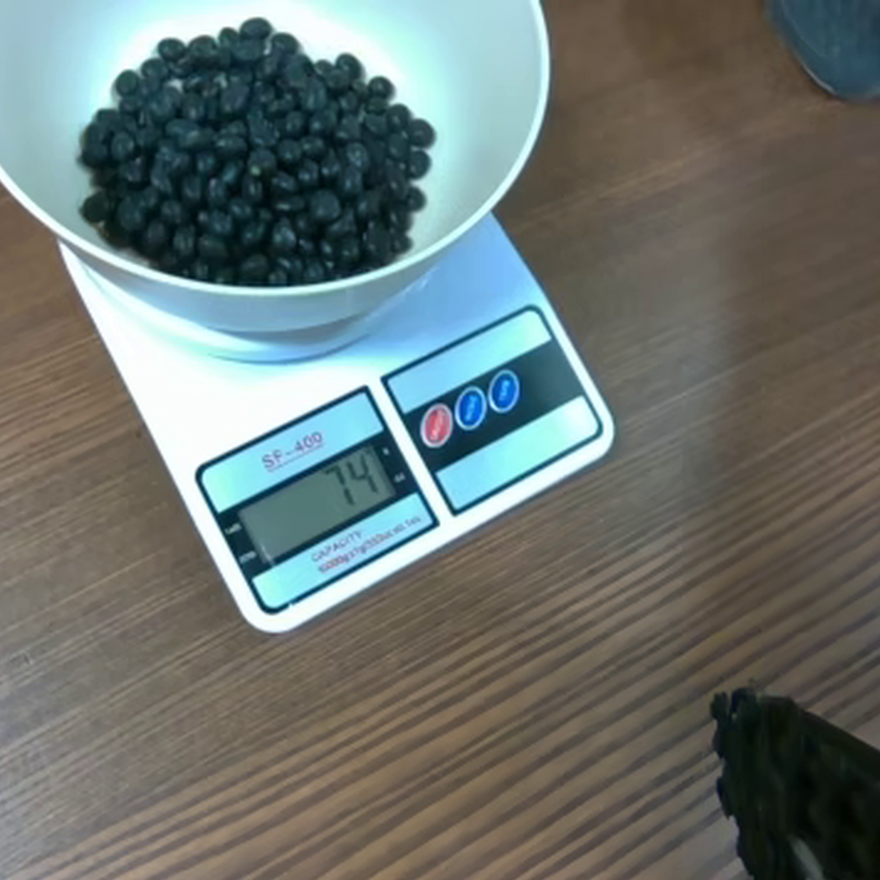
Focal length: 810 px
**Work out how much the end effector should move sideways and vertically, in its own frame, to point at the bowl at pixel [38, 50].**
left: 10.4 cm, then up: 7.4 cm

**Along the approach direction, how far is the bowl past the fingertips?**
around 20.9 cm

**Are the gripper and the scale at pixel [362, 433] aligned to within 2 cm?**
no

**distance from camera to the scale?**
around 28.1 cm

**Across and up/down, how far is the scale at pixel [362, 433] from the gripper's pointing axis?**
left: 0.2 cm, then down: 4.7 cm

